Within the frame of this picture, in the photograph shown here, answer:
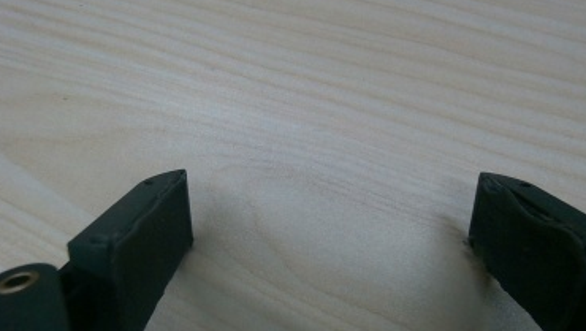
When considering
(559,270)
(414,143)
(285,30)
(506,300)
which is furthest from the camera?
(285,30)

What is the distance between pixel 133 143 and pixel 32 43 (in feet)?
0.237

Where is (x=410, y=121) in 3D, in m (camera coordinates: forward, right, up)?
(0.122, 0.042, 0.016)

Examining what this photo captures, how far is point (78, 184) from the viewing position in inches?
4.40

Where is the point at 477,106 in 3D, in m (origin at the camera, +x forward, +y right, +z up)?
(0.124, 0.068, 0.021)

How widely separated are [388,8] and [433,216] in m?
0.096

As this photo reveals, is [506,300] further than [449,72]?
No

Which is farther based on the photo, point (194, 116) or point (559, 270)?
point (194, 116)

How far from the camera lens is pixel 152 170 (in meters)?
0.114

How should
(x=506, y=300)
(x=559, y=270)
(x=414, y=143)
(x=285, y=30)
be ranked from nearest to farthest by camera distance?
(x=559, y=270)
(x=506, y=300)
(x=414, y=143)
(x=285, y=30)

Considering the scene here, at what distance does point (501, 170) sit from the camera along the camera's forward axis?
112mm

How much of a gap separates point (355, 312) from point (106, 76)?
0.123 meters

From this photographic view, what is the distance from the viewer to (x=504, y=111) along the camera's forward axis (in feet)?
0.404

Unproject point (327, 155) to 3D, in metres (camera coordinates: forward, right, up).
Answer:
(0.115, 0.011, 0.003)

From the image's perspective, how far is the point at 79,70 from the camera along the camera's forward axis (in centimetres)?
13.5

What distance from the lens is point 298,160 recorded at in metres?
0.115

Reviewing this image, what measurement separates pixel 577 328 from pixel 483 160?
6.5cm

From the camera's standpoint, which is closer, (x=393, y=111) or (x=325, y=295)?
(x=325, y=295)

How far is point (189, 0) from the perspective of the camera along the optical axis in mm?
155

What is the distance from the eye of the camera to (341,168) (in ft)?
0.371

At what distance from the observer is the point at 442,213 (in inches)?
4.14
